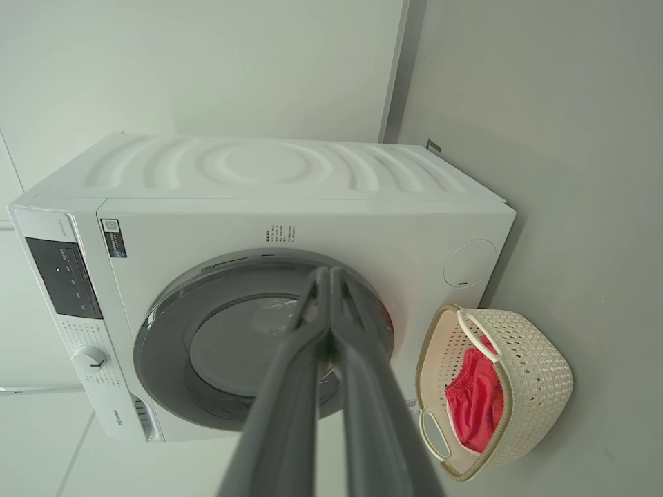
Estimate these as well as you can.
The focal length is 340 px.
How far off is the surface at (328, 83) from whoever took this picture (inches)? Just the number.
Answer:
37.0
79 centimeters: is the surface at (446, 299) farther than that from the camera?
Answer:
no
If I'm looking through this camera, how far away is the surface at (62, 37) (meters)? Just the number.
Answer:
0.782
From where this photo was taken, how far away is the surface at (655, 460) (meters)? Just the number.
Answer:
0.371
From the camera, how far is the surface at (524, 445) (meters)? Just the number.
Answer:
0.450
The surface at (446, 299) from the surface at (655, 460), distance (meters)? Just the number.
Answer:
0.338
